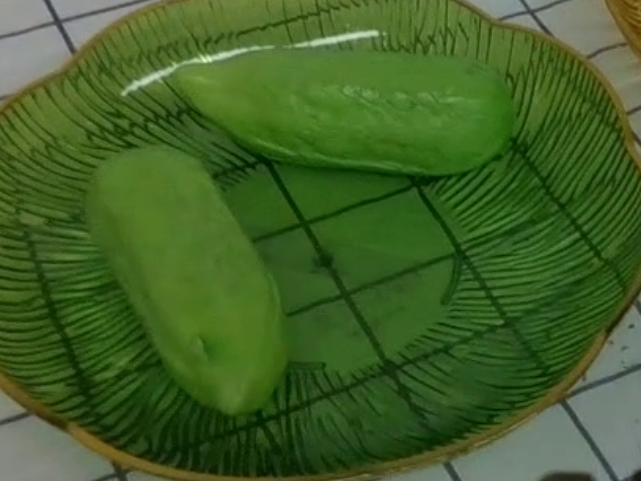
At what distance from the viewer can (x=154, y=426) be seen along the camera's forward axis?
1.626 feet

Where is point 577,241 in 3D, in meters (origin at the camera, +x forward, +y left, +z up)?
(0.533, -0.096, 0.000)

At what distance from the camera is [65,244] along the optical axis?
0.551 meters

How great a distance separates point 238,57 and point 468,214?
4.21 inches

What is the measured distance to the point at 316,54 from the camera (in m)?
0.555

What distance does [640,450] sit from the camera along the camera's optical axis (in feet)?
1.569

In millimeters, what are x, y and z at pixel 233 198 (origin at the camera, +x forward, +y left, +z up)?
(569, 33, 16)

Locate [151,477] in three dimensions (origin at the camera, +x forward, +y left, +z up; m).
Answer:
(0.487, 0.054, -0.078)

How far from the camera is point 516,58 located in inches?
22.60

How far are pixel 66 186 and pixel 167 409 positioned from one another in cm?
10.5

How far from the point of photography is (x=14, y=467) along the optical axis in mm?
495

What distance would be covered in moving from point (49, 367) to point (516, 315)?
6.37 inches

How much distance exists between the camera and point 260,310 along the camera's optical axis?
0.478 m

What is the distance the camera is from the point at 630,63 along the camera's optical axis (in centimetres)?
61.5

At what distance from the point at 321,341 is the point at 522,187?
0.346 ft

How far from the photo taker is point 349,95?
0.543 metres

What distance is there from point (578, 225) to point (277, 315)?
0.419 ft
